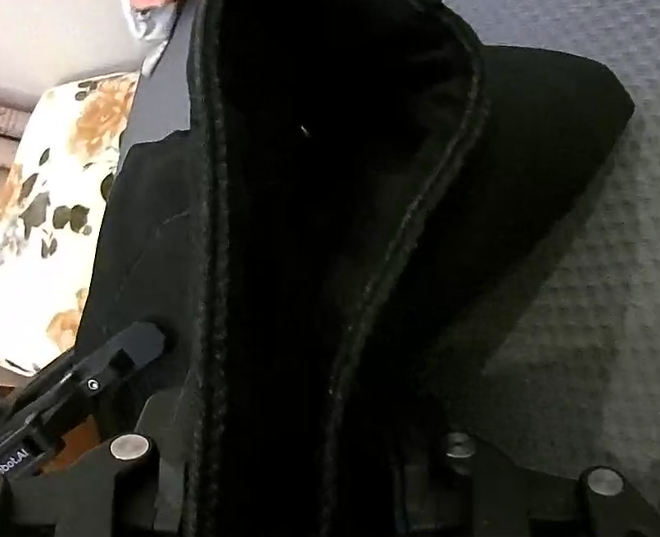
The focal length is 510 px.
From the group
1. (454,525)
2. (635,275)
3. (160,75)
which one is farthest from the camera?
(160,75)

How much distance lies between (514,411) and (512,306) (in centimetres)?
2.6

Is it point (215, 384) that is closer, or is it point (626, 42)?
point (215, 384)

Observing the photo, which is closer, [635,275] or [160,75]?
[635,275]

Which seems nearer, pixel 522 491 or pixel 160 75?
pixel 522 491

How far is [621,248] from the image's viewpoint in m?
0.097

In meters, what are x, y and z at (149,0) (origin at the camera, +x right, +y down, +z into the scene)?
(-0.212, -0.315, 0.505)

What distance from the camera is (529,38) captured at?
125 mm

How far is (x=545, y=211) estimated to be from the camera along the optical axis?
107 millimetres

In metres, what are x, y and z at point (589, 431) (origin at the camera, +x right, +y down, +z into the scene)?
(0.056, 0.036, 0.094)

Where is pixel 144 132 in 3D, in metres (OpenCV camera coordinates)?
(-0.237, -0.172, 0.595)

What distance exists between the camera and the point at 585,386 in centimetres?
9.8

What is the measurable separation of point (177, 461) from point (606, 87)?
11.9 centimetres

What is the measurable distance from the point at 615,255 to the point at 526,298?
2.5 centimetres

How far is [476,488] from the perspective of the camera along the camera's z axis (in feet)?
0.231

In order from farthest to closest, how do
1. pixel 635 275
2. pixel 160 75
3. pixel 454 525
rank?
pixel 160 75 → pixel 635 275 → pixel 454 525

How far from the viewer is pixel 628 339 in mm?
92

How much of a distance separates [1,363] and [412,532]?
0.897 m

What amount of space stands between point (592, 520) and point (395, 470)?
0.109 ft

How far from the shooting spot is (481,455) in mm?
78

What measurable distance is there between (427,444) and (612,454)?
44 millimetres

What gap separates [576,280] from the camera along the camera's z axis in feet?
0.344

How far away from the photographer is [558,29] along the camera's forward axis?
11.7cm
